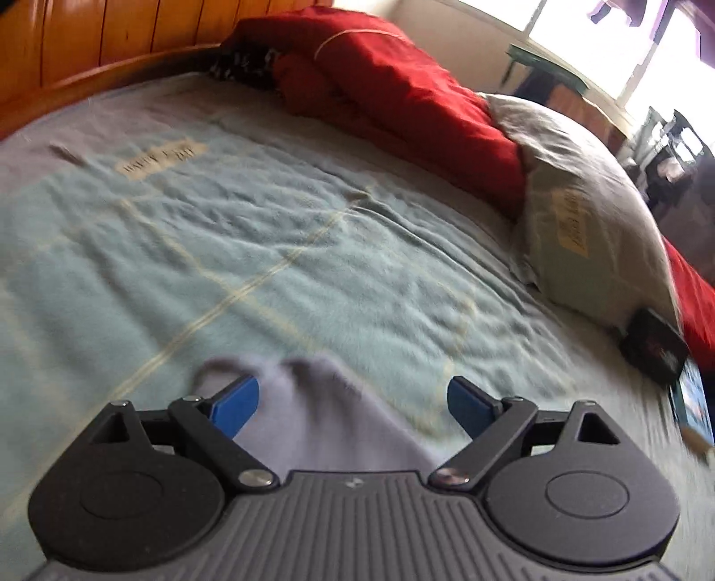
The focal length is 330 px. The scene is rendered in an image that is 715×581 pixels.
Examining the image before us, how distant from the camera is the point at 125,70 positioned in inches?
15.71

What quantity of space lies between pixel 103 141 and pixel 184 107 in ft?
0.574

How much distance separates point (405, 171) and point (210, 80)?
0.469 m

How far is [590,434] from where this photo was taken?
0.239 ft

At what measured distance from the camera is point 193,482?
55mm

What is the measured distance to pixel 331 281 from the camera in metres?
0.283

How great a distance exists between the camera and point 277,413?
0.183 m

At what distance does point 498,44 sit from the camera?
1.435 metres

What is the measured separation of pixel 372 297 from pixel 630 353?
1.534ft

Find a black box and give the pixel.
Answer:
[654,344]

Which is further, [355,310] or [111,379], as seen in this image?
[355,310]

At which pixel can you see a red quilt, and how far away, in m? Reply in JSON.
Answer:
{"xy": [402, 90], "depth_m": 0.472}

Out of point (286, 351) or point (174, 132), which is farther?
point (174, 132)

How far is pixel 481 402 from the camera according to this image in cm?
11.2

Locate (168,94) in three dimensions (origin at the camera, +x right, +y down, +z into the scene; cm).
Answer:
(-34.0, -37.9, 45.2)

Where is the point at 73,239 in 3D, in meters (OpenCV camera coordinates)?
(-0.240, -0.054, 0.206)

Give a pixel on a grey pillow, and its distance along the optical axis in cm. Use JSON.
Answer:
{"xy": [589, 214], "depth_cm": 41.7}

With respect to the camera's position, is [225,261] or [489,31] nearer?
[225,261]

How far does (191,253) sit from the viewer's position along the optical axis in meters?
0.247

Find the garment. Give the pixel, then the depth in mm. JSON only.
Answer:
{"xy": [312, 410], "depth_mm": 183}

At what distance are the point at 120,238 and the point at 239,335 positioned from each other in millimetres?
141
